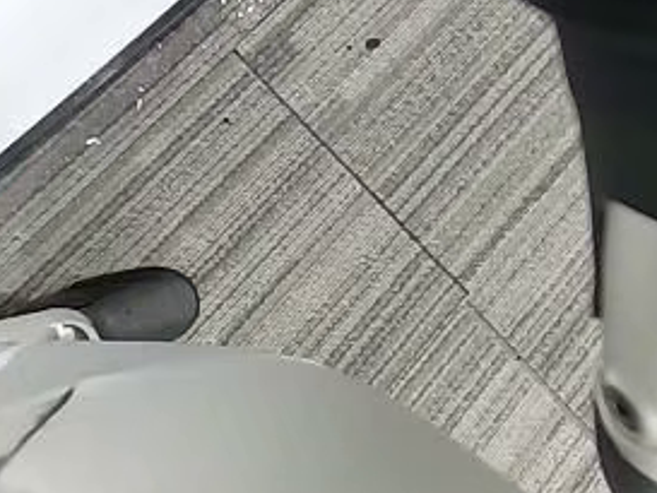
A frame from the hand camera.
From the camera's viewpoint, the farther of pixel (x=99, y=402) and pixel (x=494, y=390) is pixel (x=494, y=390).
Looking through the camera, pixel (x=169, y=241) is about 61.6 cm away.
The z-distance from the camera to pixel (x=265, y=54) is 64.4 cm.
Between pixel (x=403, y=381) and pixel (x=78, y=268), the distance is 29.2 cm.
